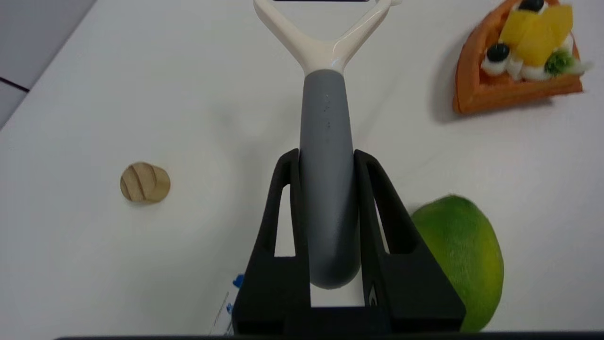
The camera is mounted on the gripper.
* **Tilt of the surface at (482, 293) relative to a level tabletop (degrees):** 22
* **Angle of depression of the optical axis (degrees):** 76
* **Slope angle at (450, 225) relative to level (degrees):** 27
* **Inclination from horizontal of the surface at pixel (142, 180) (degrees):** 3
